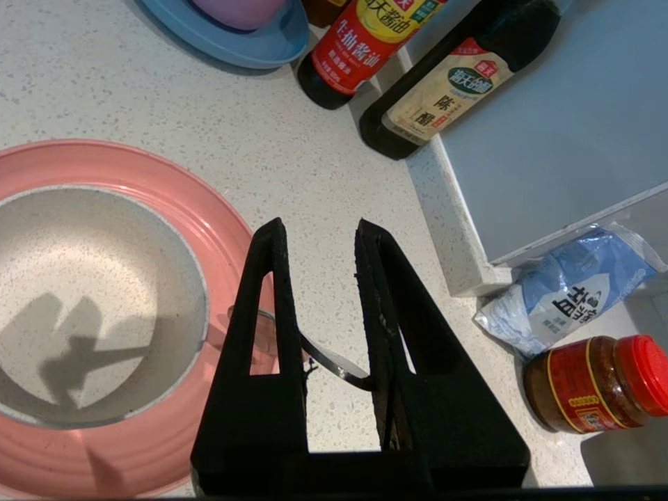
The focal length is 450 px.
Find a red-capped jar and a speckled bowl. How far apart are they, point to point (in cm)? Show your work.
Red-capped jar: pixel (607, 383), depth ≈ 39.8 cm
Speckled bowl: pixel (71, 307), depth ≈ 24.7 cm
Gap in the image plane ≈ 41.4 cm
Depth gap = 39.8 − 24.7 = 15.1 cm
Distance = √(gap in the image plane² + depth gap²) = √(41.4² + 15.1²) = 44.1 cm
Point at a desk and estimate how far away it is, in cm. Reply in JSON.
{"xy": [293, 160], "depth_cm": 40.9}
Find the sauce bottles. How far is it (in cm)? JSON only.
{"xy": [364, 52], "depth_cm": 41.7}
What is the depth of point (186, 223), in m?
0.30
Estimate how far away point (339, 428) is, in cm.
31.1
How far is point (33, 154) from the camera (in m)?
0.25
